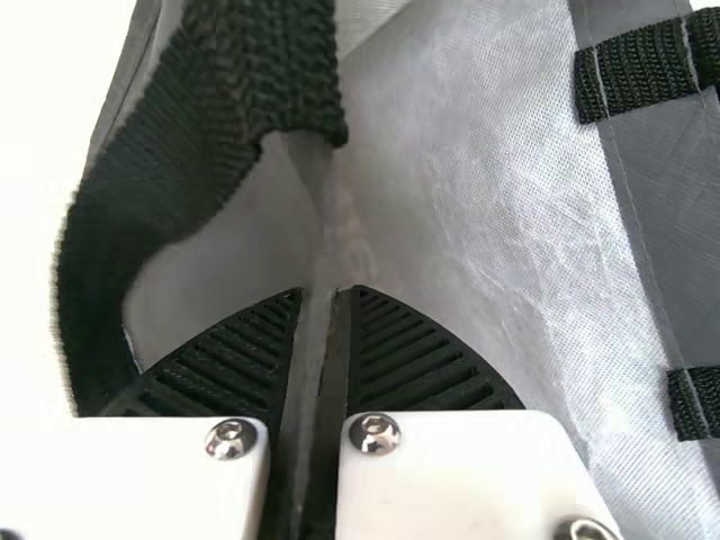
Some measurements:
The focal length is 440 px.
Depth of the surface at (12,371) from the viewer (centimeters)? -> 32.8 cm
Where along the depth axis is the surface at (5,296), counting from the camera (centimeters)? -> 32.8 cm
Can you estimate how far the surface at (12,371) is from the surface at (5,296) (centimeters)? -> 5.7 cm
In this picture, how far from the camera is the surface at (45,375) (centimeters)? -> 33.8 cm
